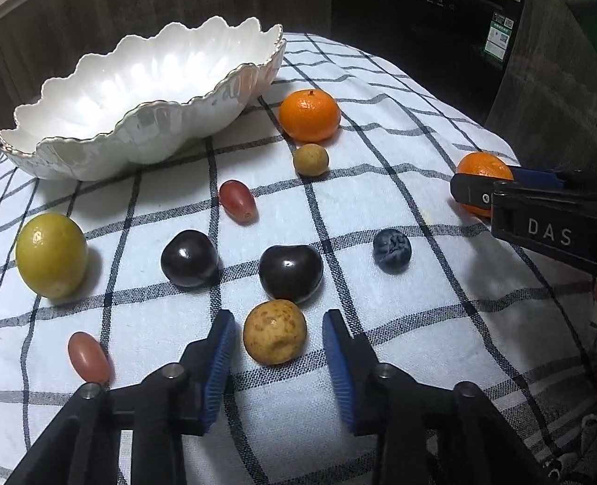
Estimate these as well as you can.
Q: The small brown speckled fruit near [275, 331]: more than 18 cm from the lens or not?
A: Nope.
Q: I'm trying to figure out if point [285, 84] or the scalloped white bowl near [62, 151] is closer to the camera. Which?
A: scalloped white bowl near [62, 151]
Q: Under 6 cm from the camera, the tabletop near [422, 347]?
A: Nope.
